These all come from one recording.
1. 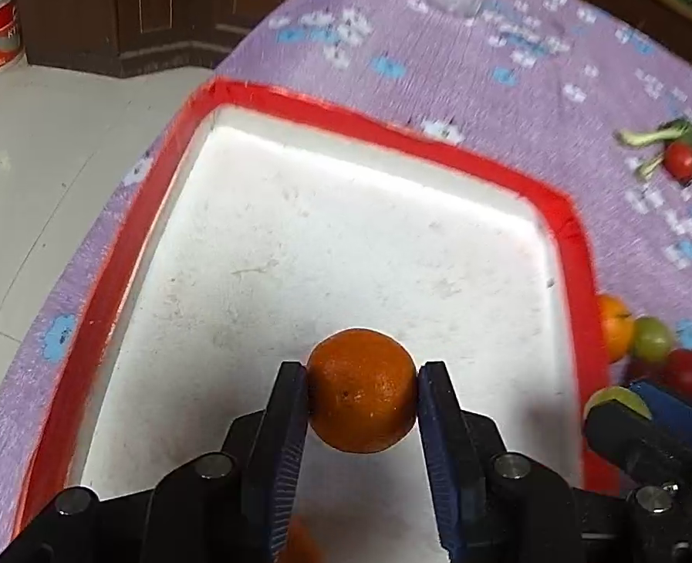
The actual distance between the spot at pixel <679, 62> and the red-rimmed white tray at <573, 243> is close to 55cm.
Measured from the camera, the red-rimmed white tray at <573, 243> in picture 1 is 23cm away.
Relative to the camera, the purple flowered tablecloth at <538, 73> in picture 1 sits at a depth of 37cm.
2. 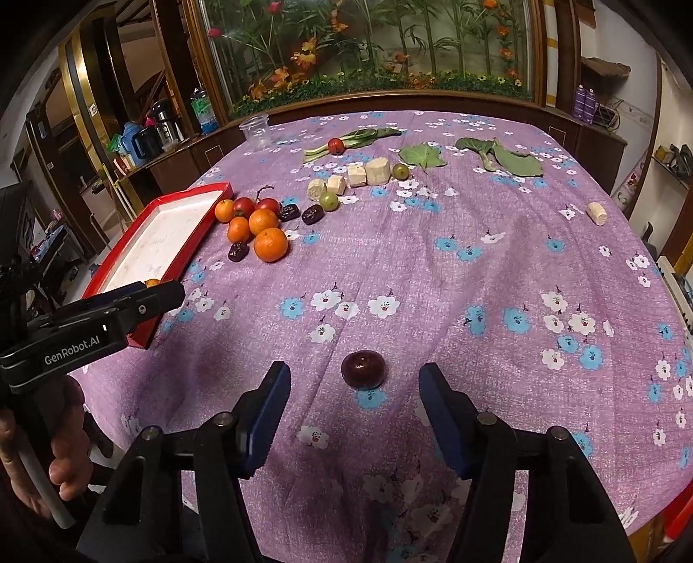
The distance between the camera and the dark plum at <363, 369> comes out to 16cm.
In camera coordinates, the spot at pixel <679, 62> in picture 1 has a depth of 52cm.
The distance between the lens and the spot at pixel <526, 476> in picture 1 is 8cm.
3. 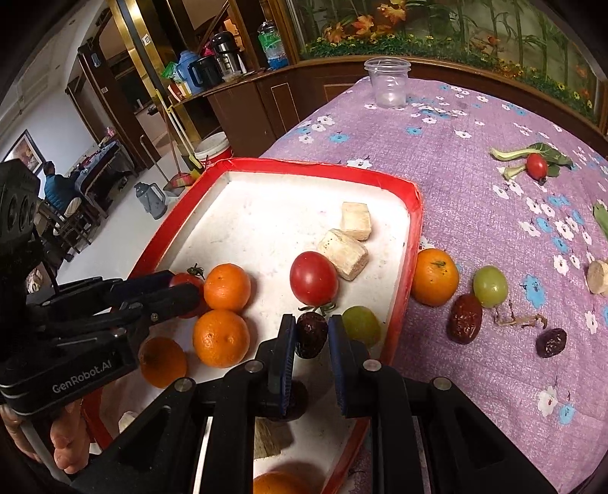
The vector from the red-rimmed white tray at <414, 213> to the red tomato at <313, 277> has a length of 9cm.
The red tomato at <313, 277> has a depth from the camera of 13cm.
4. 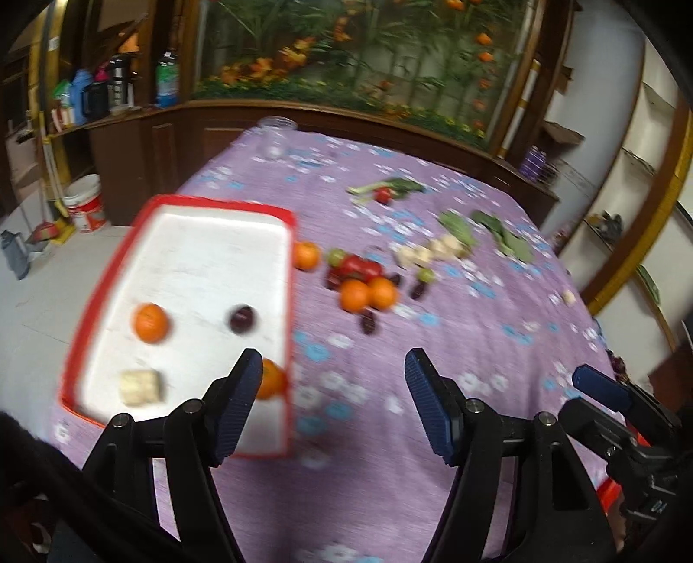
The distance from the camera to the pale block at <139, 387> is 16cm.
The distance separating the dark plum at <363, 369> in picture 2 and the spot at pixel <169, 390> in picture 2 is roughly 17cm.
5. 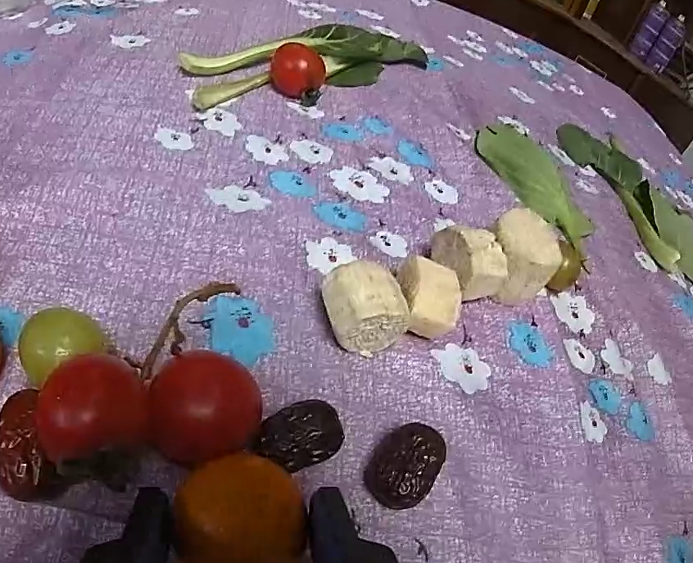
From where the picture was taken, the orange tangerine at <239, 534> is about 10cm away.
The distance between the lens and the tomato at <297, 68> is 27cm.
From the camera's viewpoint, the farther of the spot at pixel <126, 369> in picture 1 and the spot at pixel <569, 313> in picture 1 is the spot at pixel <569, 313> in picture 1.
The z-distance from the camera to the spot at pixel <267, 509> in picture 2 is 12cm.
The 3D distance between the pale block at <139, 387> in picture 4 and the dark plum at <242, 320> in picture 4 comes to 11cm.
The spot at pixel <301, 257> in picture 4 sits 31cm from the camera.
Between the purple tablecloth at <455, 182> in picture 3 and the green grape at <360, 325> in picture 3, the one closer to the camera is the green grape.
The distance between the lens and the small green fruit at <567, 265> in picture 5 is 23cm.
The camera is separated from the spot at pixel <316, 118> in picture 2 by 66cm.
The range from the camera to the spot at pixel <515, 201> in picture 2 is 28cm.
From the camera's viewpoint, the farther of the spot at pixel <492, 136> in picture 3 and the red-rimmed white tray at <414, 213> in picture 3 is the spot at pixel <492, 136> in picture 3.
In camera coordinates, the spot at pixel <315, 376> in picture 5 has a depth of 17cm.
